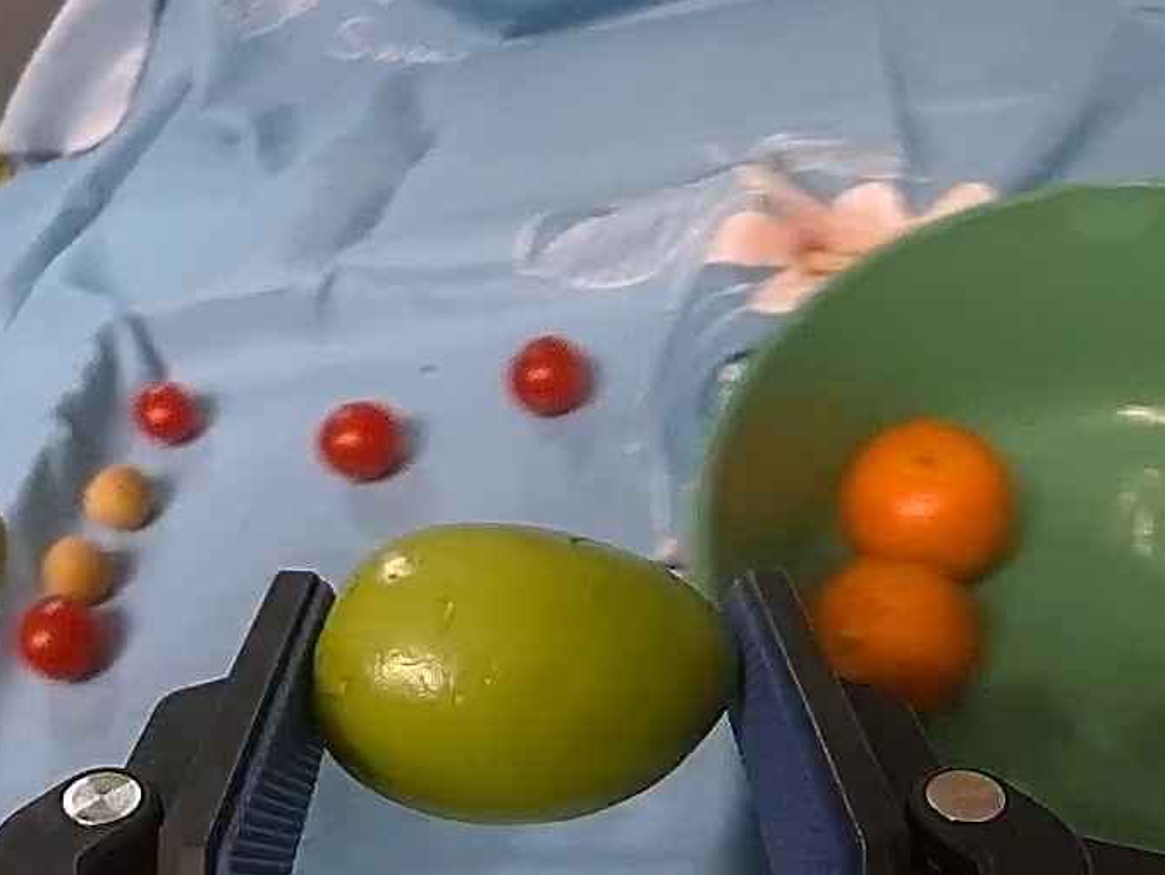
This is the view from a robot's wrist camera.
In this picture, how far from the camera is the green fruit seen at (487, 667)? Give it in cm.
Maybe 9.6 centimetres.
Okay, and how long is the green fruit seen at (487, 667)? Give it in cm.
close to 4.3 centimetres
